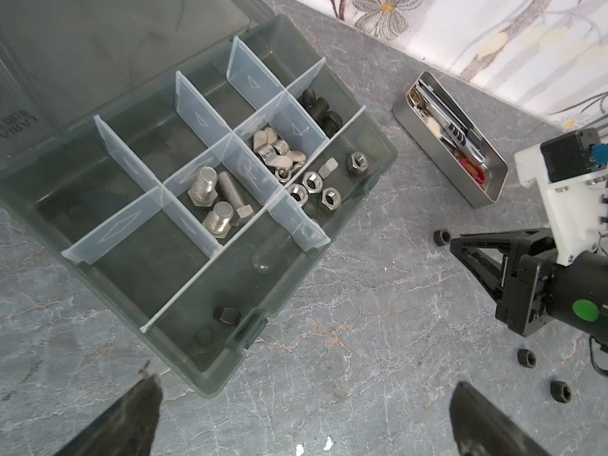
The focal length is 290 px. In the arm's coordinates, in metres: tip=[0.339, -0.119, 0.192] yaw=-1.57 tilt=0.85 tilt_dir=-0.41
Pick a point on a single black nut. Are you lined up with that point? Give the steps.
Single black nut: at (227, 316)
Going straight down, the gripper lands at: (212, 350)
Gap right in the image: about 0.006 m
Gap up in the image: about 0.026 m
Image right, in the arm's axes = (cos(yaw), sin(yaw)) = (cos(-1.57), sin(-1.57)) = (0.001, -1.000)
Image up, in the arm's axes = (-sin(yaw), cos(yaw)) = (1.000, 0.001)
Move = gap right * image right + gap up * image up = 0.006 * (0.001, -1.000) + 0.026 * (1.000, 0.001) = (0.026, -0.006) m
Target = tip + move = (0.339, -0.119) + (0.026, -0.006) = (0.365, -0.125) m
Distance to move = sqrt(0.026^2 + (-0.006)^2) = 0.027 m
Lined up (within 0.02 m)? 0.027 >= 0.02, so no
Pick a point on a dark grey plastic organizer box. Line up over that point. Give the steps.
Dark grey plastic organizer box: at (287, 292)
Going straight down, the gripper lands at: (212, 350)
Gap right in the image: about 0.052 m
Gap up in the image: about 0.044 m
Image right, in the arm's axes = (cos(yaw), sin(yaw)) = (cos(-1.57), sin(-1.57)) = (0.001, -1.000)
Image up, in the arm's axes = (-sin(yaw), cos(yaw)) = (1.000, 0.001)
Move = gap right * image right + gap up * image up = 0.052 * (0.001, -1.000) + 0.044 * (1.000, 0.001) = (0.044, -0.052) m
Target = tip + move = (0.339, -0.119) + (0.044, -0.052) = (0.383, -0.171) m
Distance to move = sqrt(0.044^2 + (-0.052)^2) = 0.068 m
Lined up before the move (within 0.02 m)? 0.068 >= 0.02, so no
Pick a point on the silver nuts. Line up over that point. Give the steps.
Silver nuts: at (318, 186)
Going straight down, the gripper lands at: (212, 350)
Gap right in the image: about 0.098 m
Gap up in the image: about 0.157 m
Image right, in the arm's axes = (cos(yaw), sin(yaw)) = (cos(-1.57), sin(-1.57)) = (0.001, -1.000)
Image up, in the arm's axes = (-sin(yaw), cos(yaw)) = (1.000, 0.001)
Move = gap right * image right + gap up * image up = 0.098 * (0.001, -1.000) + 0.157 * (1.000, 0.001) = (0.157, -0.098) m
Target = tip + move = (0.339, -0.119) + (0.157, -0.098) = (0.496, -0.217) m
Distance to move = sqrt(0.157^2 + (-0.098)^2) = 0.185 m
Lined up before the move (within 0.02 m)? 0.185 >= 0.02, so no
